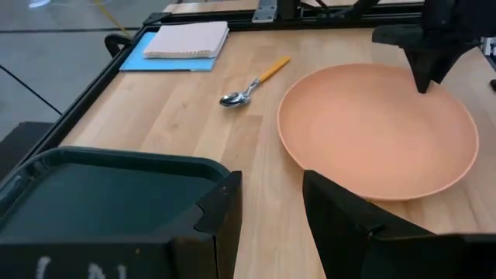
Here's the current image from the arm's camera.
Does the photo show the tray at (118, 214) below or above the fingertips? below
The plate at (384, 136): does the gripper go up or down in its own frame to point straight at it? down
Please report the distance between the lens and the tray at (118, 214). 13.5 inches
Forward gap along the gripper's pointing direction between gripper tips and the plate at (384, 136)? 9.8 inches
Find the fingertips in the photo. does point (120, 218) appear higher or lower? lower
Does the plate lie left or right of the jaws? right
